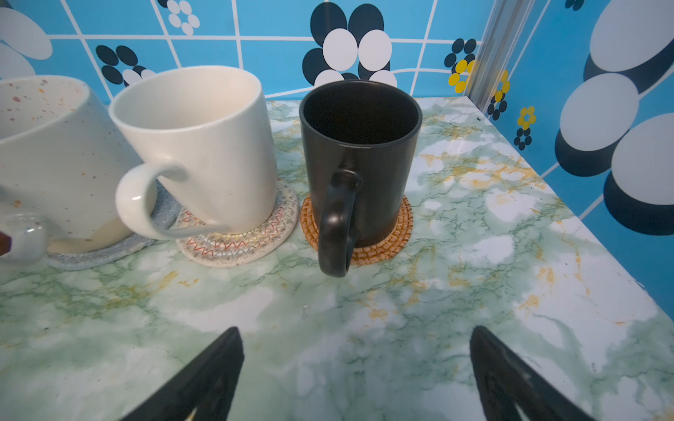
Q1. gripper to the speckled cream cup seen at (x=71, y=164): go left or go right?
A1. left

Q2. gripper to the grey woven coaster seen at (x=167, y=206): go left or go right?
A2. left

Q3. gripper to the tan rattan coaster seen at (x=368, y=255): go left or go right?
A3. right

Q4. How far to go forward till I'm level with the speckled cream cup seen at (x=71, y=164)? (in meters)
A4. about 0.076 meters

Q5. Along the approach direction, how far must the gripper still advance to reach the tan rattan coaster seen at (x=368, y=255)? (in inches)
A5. about 3.9 inches

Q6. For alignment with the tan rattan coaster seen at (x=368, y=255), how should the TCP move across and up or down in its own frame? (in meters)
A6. right: 0.015 meters / down: 0.036 meters

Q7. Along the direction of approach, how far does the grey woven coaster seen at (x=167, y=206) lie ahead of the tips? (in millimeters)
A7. about 132 millimeters

